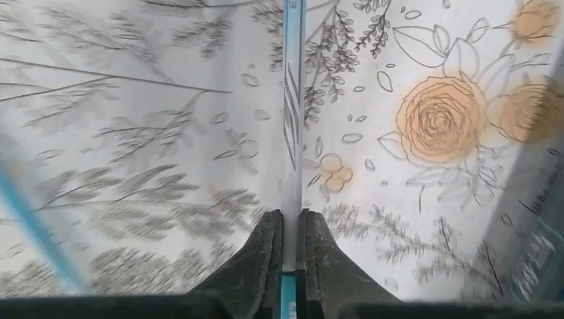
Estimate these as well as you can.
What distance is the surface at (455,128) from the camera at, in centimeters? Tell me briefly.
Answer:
The range from the camera to the surface at (455,128) is 18.6 centimeters.
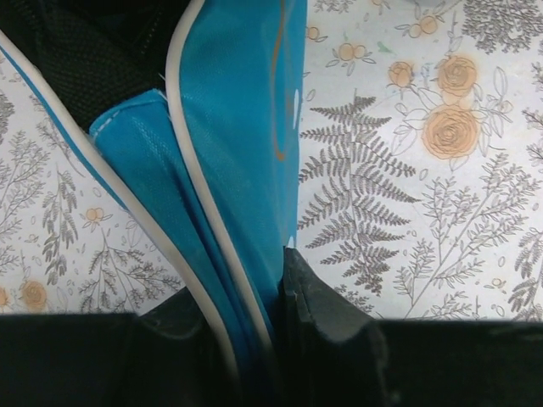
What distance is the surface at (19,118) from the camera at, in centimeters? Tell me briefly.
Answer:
The range from the camera to the surface at (19,118) is 32.6 centimeters.
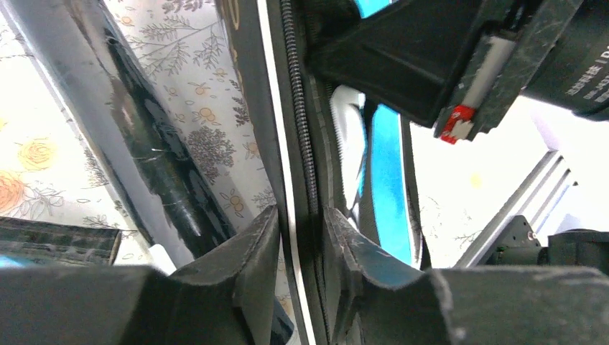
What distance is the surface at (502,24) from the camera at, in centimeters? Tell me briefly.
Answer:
The range from the camera to the surface at (502,24) is 11.8 centimeters.
